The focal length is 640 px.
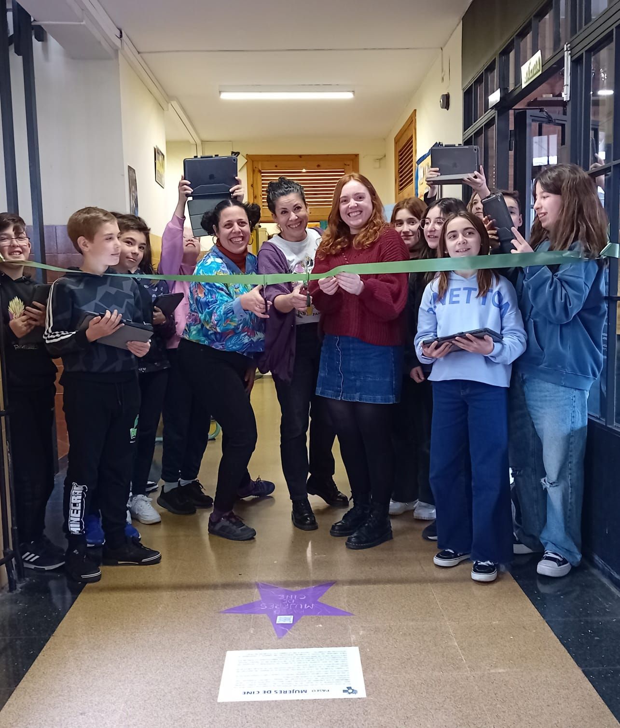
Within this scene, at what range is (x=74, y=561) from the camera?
93.5 inches

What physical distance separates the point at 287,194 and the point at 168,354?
102 centimetres

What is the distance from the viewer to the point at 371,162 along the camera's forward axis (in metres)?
8.49

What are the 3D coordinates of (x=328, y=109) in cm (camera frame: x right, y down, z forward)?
(20, -275, 696)

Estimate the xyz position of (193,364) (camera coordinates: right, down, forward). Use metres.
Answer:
(-0.49, 0.00, 2.68)

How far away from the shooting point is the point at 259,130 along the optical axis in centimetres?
788

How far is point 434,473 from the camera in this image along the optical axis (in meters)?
2.40

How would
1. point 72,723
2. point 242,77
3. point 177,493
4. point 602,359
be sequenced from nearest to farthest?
point 72,723, point 602,359, point 177,493, point 242,77

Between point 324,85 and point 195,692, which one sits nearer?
point 195,692

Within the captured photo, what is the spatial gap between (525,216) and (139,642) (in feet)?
10.2

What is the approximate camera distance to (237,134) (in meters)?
8.11

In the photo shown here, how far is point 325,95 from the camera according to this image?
21.0 feet

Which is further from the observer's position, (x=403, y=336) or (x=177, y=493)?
(x=177, y=493)

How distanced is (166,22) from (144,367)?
3.02 meters

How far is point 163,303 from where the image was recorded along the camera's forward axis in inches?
101

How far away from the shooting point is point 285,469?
279 cm

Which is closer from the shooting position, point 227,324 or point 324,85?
point 227,324

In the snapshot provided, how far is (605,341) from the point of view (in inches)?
93.3

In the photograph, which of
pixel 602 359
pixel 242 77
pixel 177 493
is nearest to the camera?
pixel 602 359

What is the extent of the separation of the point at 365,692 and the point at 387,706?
8 cm

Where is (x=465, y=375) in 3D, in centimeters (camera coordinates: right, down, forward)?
(55, 4, 227)

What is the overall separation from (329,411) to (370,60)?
402cm

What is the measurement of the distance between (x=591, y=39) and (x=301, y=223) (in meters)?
1.29
